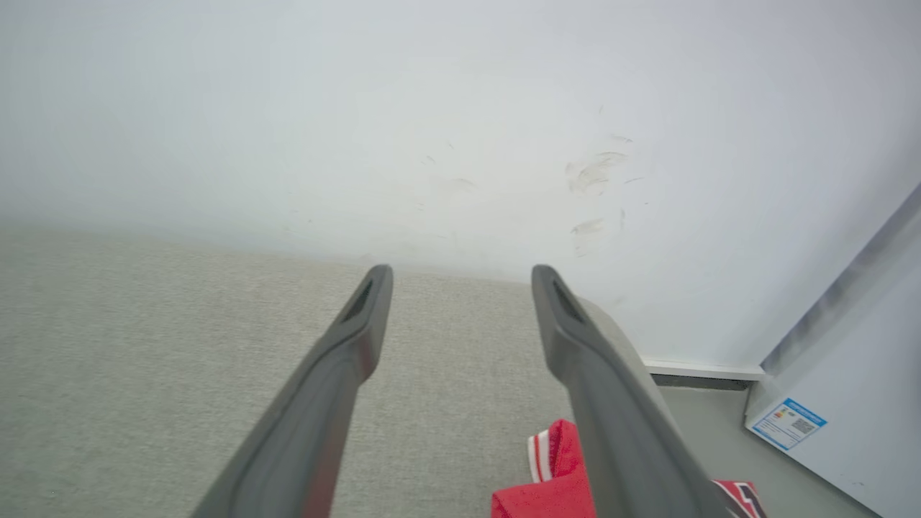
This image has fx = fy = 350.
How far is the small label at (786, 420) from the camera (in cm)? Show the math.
Actual size ≈ 8.2 cm
Opposite edges: (776, 408), (802, 441)
Size in pixels = √((802 − 776)² + (441 − 408)²) = 42 px
Distance from the camera = focal length × actual size ÷ size in pixels = 350 × 8.2 ÷ 42 = 68.3 cm
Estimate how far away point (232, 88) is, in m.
0.449
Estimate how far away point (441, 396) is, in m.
0.284
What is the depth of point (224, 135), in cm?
48.2
